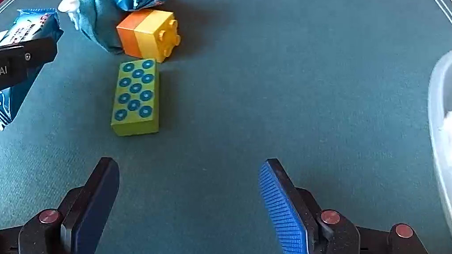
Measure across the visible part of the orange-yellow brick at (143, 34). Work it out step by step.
Physical span ≈ 5.4 cm
Endpoints: (117, 32), (180, 38)
Apparent span = √((180 − 117)² + (38 − 32)²) = 63 px
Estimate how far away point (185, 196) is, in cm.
14.6
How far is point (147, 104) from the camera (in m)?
0.18
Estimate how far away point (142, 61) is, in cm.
20.7
